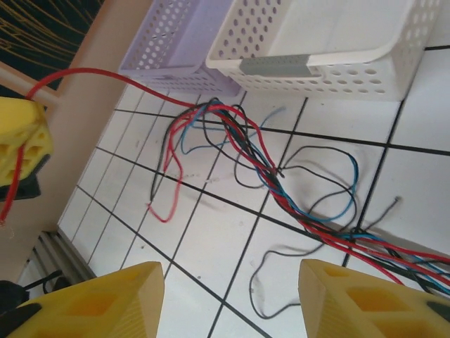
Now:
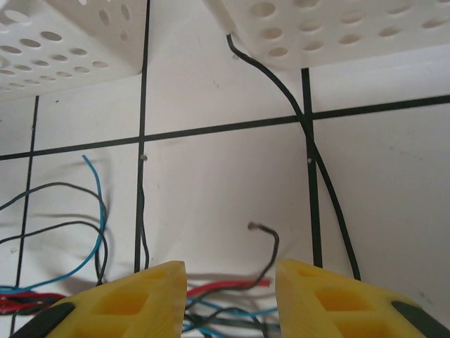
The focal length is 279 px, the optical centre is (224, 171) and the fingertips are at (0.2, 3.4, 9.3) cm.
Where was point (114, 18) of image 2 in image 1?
[407, 65]
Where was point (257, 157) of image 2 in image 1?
out of view
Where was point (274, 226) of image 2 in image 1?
out of view
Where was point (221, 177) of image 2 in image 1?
out of view
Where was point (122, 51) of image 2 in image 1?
[401, 85]
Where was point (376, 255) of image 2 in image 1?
out of view
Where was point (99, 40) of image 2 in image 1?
[396, 77]
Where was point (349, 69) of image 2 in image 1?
out of view
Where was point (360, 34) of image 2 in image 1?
out of view
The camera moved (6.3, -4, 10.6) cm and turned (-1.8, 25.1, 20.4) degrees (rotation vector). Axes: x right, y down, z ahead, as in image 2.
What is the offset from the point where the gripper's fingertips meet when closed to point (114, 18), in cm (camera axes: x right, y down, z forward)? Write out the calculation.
Same point in image 1: (407, 65)
Lens distortion: small
Without the rotation = (407, 65) rotated by (1.8, -25.1, -20.4) degrees = (226, 39)
Disparity in x = 226 − 114 = 112 px
Pixels from centre = 226 − 224 = 2 px
Depth = (focal length × move right − pixels from centre × move ahead) ÷ disparity = (279 × 6.3 − 2 × 10.6) ÷ 112 = (1757.7 − 21.2) ÷ 112 = 1736.5 ÷ 112 = 15.5 cm
Right of the camera = (x − centre x) × depth ÷ focal length = (114 − 224) × 15.5 ÷ 279 = -6.1 cm
Down from the camera = (y − centre y) × depth ÷ focal length = (18 − 171) × 15.5 ÷ 279 = -8.5 cm
Offset = (right, down, depth) − fingertips = (-6.1, -8.5, 15.5) − (0.2, 3.4, 9.3) = (-6.3, -11.9, 6.2) cm
Would the fingertips close on that exact spot? no
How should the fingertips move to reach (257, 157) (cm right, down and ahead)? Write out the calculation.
Same point in image 1: out of view, so can't triangulate
Depth by eye ≈ 14.4 cm
Right of the camera = (x − centre x) × depth ÷ focal length = (257 − 224) × 14.4 ÷ 279 = 1.7 cm
Down from the camera = (y − centre y) × depth ÷ focal length = (157 − 171) × 14.4 ÷ 279 = -0.7 cm
Offset = (right, down, depth) − fingertips = (1.7, -0.7, 14.4) − (0.2, 3.4, 9.3) = (1.5, -4.1, 5.1) cm
Would the fingertips close on that exact spot? no
